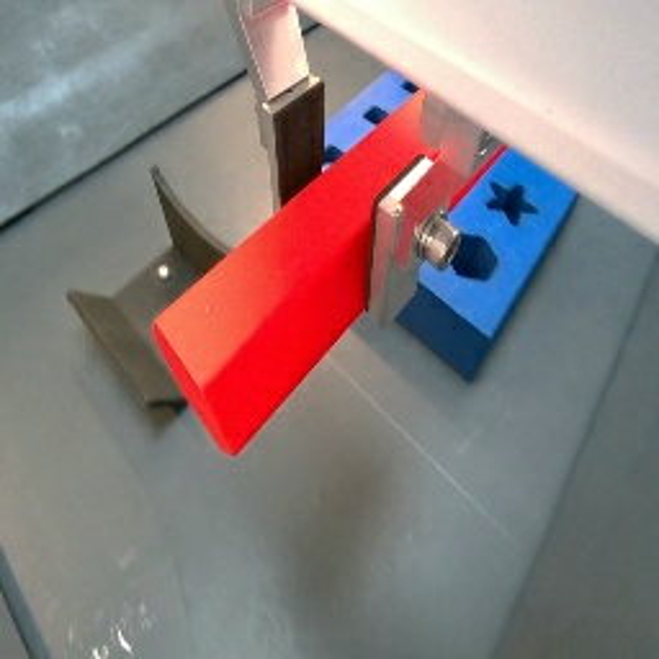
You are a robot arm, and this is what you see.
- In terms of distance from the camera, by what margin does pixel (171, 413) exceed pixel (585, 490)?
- 4.8 cm
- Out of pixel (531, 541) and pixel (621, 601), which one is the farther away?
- pixel (531, 541)
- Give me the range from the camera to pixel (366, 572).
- 26.9 cm
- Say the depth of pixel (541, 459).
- 30.4 cm
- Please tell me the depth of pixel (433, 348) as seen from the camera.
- 34.7 cm
